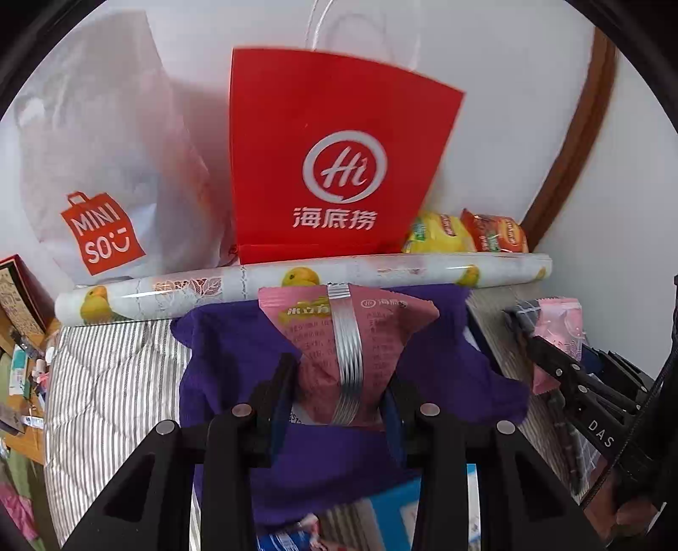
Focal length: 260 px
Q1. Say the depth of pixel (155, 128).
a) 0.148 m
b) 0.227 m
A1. a)

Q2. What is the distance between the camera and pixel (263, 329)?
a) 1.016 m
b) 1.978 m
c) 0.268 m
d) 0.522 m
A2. c)

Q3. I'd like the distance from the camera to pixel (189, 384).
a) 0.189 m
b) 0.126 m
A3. a)

